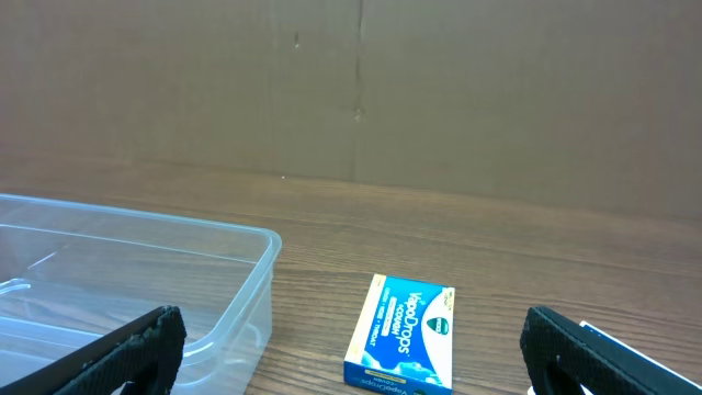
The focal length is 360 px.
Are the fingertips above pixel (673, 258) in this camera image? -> no
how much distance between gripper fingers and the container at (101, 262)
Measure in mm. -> 350
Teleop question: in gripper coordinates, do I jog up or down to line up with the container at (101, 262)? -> down
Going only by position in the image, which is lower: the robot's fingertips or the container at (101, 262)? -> the robot's fingertips
